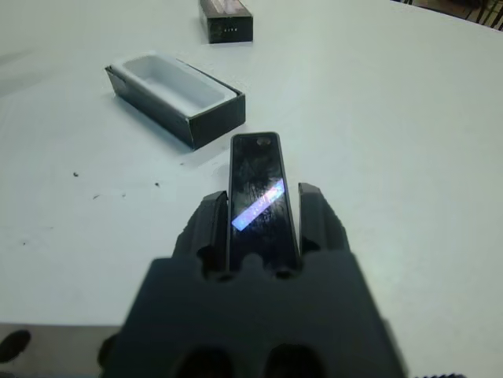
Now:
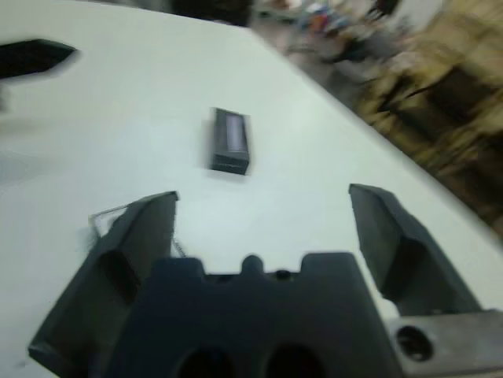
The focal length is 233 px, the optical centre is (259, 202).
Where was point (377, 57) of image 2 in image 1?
out of view
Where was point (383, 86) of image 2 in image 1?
out of view
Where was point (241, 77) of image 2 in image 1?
out of view
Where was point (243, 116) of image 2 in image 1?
out of view
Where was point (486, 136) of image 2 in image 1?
out of view
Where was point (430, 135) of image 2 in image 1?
out of view
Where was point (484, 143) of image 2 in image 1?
out of view
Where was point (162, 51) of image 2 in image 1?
out of view
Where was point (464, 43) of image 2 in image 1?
out of view
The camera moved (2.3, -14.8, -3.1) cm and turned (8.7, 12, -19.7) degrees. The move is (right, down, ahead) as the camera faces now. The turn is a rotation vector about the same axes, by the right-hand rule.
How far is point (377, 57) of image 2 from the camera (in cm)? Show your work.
In image 1: out of view, so can't triangulate
Estimated depth: about 277.1 cm
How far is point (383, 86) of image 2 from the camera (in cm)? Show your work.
In image 1: out of view, so can't triangulate
Estimated depth: about 272.2 cm
